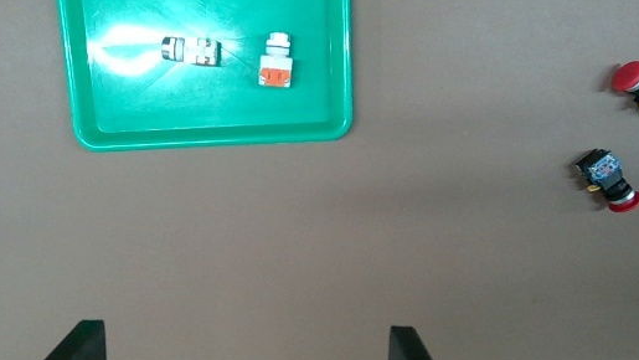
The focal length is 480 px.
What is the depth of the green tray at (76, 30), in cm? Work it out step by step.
Physical size ≈ 33.6 cm
Edges: (63, 43), (350, 26)
Size in pixels = √((350 - 63)² + (43 - 26)²) = 288 px
Depth = focal length × physical size / size in pixels = 480 × 33.6 / 288 = 56.0 cm
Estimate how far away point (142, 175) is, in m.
0.612
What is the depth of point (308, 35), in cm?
57.9
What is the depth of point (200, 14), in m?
0.575
